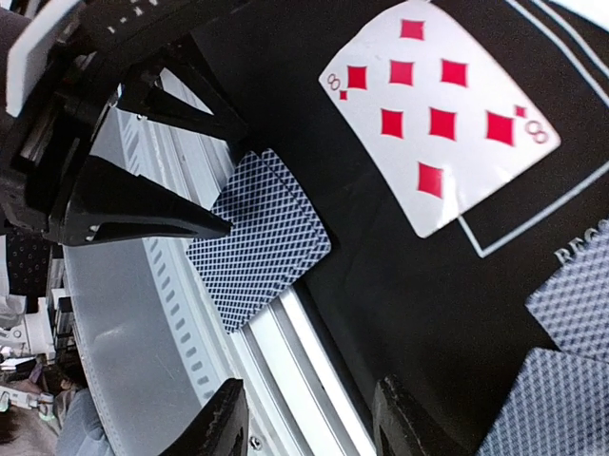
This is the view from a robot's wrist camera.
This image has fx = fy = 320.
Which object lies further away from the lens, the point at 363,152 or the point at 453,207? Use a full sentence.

Between the point at 363,152 and the point at 453,207, the greater distance from the camera belongs to the point at 363,152.

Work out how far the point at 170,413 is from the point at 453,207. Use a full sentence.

Measured in 3D, the distance from the point at 170,413 to the point at 453,207 is 10.8 inches.

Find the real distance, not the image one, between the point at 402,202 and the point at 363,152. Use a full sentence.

The point at 402,202 and the point at 363,152 sit about 1.0 inches from each other.

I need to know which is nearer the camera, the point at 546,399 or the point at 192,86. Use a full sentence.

Comparing the point at 546,399 with the point at 192,86, the nearer to the camera is the point at 546,399.

